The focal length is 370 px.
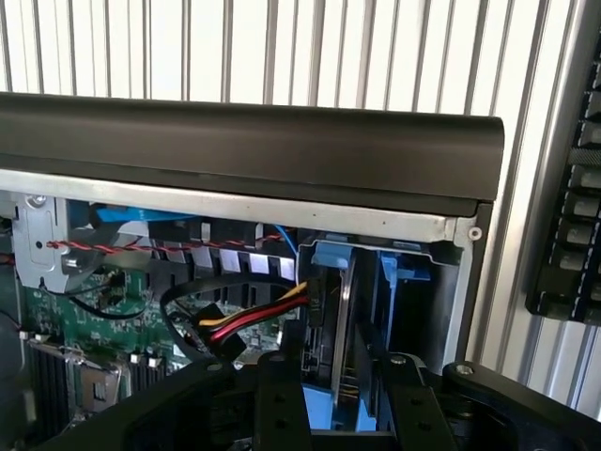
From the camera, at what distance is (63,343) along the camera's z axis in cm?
39.9

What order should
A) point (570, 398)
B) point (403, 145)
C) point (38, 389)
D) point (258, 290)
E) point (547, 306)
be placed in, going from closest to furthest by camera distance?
1. point (403, 145)
2. point (258, 290)
3. point (547, 306)
4. point (570, 398)
5. point (38, 389)

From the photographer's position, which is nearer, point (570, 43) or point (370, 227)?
point (370, 227)

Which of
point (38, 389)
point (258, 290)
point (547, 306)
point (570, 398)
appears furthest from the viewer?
point (38, 389)

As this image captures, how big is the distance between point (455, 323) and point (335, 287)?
0.177 ft

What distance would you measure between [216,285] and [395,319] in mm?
109

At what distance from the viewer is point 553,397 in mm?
311

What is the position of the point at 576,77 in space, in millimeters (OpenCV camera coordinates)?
(197, -108, 261)

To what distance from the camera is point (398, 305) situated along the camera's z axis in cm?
20.2

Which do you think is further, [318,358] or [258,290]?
[258,290]

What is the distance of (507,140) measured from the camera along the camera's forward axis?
28.3cm

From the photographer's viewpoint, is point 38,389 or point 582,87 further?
point 38,389

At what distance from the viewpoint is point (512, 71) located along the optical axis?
0.900 feet

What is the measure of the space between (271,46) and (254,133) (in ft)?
0.652

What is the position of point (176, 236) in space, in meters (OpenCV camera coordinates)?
(-0.082, 0.004, 0.243)

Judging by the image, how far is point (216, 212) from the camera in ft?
0.526

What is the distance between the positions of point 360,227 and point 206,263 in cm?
13.7

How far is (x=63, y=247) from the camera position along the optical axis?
19.3cm

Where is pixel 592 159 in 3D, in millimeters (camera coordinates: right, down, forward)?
(198, -48, 248)

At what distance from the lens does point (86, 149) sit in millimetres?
169

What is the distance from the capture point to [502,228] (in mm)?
291

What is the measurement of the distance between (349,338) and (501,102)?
22.2cm

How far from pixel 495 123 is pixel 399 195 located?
43 mm
